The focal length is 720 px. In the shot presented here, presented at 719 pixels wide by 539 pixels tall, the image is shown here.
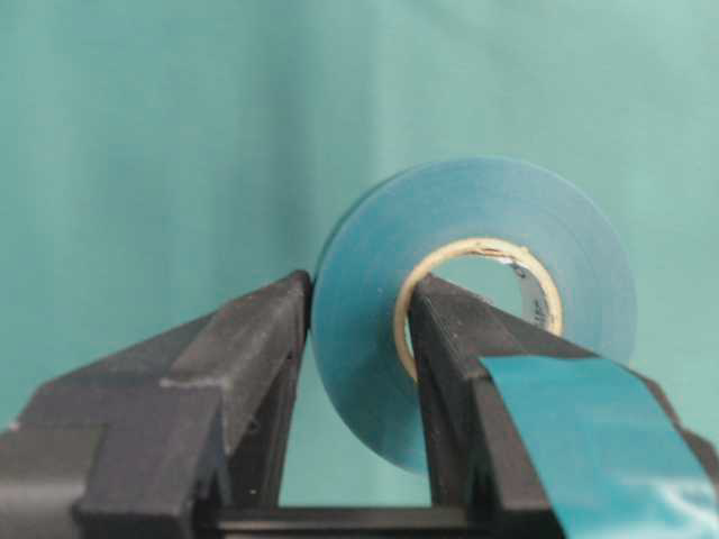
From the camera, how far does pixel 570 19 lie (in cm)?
26.4

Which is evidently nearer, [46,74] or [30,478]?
[30,478]

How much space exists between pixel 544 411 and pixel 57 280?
199mm

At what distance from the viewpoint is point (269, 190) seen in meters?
0.249

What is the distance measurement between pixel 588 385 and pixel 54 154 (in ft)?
0.679

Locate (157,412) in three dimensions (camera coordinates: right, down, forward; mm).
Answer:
(-23, 18, 85)

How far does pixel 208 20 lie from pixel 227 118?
0.035 meters

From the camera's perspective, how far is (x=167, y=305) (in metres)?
0.244

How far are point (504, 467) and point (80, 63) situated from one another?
218mm

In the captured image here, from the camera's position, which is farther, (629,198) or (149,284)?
(629,198)

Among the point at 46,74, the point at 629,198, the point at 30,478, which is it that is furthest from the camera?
the point at 629,198

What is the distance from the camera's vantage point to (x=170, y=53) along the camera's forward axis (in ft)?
0.806

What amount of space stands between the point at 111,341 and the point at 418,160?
0.406 feet

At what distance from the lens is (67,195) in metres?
0.241

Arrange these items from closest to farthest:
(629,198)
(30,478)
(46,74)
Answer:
(30,478) < (46,74) < (629,198)

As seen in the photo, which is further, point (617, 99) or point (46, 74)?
point (617, 99)

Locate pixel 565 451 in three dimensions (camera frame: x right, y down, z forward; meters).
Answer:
(0.023, 0.020, 0.075)

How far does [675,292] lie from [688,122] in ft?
0.211

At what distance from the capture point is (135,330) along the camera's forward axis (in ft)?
0.796

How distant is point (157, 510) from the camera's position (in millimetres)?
71

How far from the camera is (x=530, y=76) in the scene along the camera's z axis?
26.2 centimetres

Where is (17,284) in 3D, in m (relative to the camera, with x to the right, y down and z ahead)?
(-0.110, 0.007, 0.238)

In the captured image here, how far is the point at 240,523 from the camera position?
0.077 meters
